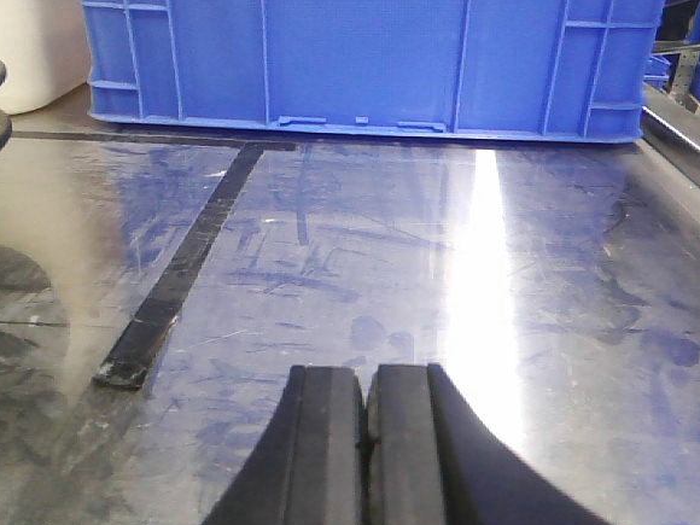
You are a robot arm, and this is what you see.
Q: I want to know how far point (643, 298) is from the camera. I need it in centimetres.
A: around 28.7 cm
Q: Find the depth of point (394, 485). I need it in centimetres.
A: around 8.0 cm
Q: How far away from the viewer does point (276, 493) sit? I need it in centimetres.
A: around 7.6 cm
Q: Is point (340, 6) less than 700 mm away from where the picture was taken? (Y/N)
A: Y
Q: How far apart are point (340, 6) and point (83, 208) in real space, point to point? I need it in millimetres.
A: around 218 mm
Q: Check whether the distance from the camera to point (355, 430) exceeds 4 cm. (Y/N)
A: Y
